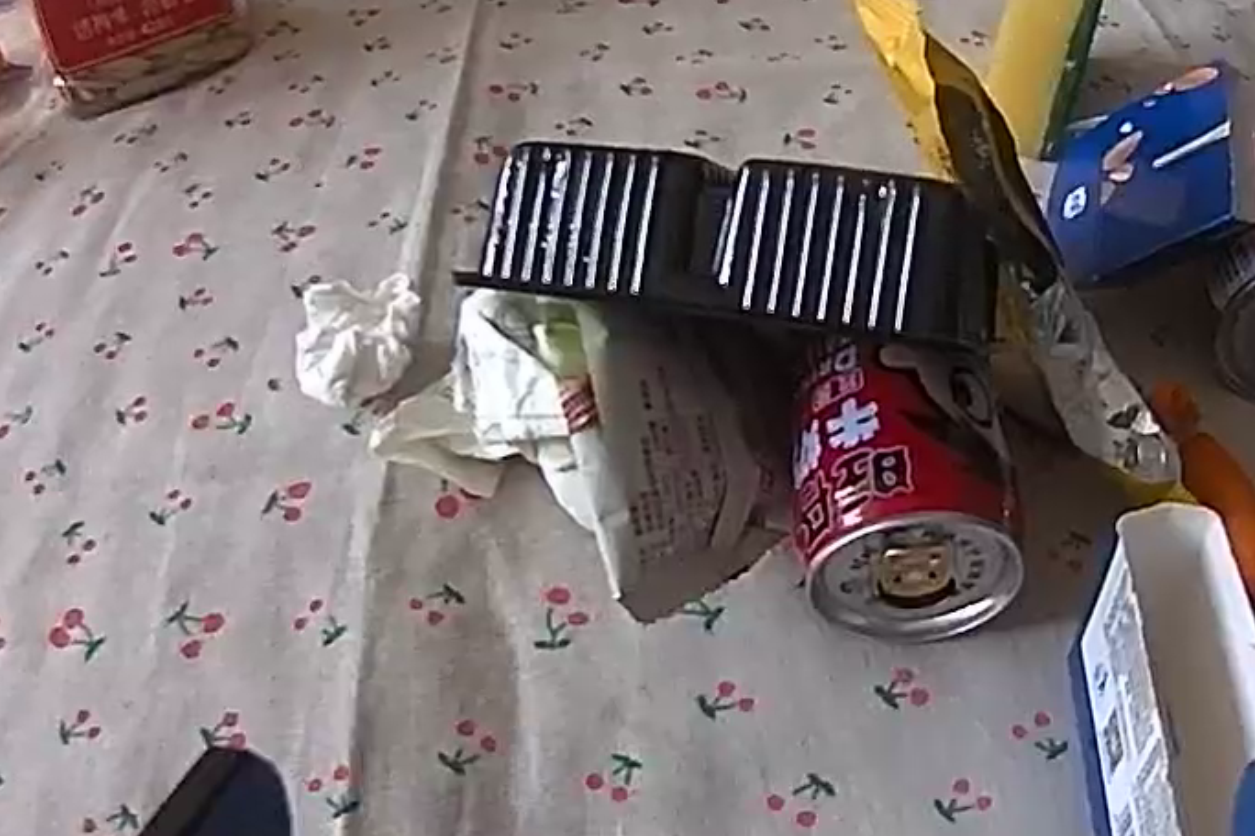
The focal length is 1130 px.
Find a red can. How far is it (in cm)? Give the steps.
Position in the image: (899, 459)
Opposite edges: (793, 489), (1013, 489)
Apparent span = 1013 - 793 = 220 px
Physical span: about 4.8 cm
Depth = focal length * physical span / apparent span = 1130 * 4.8 / 220 = 24.7 cm
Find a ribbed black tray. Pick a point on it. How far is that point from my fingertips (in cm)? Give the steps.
Where the fingertips would meet: at (754, 735), depth: about 13.1 cm
Ribbed black tray: at (584, 219), depth: about 22.9 cm
Ahead = object depth - fingertip depth = 22.9 - 13.1 = 9.8 cm
Right of the fingertips: about -3.5 cm
Down from the fingertips: about -8.1 cm
Distance = sqrt(ahead^2 + right^2 + down^2) = sqrt(9.8^2 + (-3.5)^2 + (-8.1)^2) = 13.2 cm
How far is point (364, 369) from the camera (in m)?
0.29
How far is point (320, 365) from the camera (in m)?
0.29
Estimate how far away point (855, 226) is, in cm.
21.7
